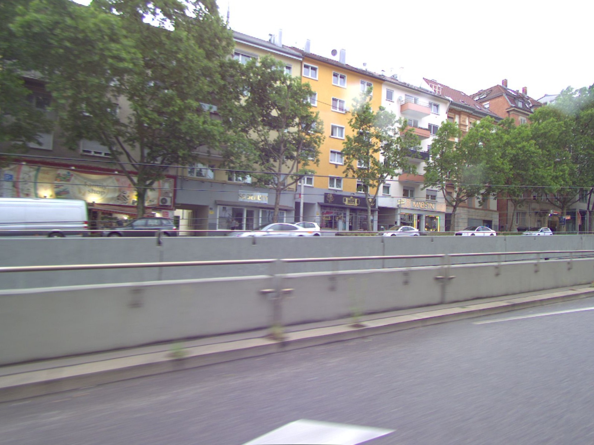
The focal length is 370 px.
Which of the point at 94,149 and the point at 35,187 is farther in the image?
the point at 94,149

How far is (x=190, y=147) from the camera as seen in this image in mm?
26015

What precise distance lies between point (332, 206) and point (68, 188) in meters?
24.5

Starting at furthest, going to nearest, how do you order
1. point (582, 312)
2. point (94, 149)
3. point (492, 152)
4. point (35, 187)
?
1. point (492, 152)
2. point (94, 149)
3. point (35, 187)
4. point (582, 312)

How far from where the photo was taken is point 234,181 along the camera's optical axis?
3469cm

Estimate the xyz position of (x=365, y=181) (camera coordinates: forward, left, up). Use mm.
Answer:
(34917, -6524, 3725)

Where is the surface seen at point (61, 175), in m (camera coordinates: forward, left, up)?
(28.26, 18.07, 3.50)

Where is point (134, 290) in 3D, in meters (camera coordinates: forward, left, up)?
(11.93, 5.29, -2.13)

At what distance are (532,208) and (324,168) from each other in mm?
38674

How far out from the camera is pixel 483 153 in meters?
37.7

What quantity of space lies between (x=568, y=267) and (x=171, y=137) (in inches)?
804

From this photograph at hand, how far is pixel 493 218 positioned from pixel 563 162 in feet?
38.2

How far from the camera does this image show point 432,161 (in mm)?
40034

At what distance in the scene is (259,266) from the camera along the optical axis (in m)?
14.1

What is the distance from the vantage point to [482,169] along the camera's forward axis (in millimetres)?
39188

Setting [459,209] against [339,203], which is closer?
[339,203]

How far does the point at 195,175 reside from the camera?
109 feet

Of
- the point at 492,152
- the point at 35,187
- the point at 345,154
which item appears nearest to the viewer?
the point at 35,187

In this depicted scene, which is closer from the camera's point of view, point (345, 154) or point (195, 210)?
point (345, 154)

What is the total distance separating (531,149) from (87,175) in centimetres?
4367

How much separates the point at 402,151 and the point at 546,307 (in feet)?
107

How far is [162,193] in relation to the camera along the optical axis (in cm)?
3155

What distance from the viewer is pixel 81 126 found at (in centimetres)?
2085
